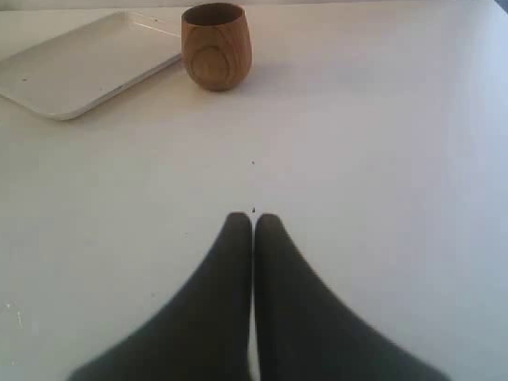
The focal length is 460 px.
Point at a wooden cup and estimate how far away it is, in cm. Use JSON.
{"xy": [215, 34], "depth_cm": 43.2}
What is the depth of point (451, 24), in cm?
57.9
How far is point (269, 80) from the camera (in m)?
0.491
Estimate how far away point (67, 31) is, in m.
0.637
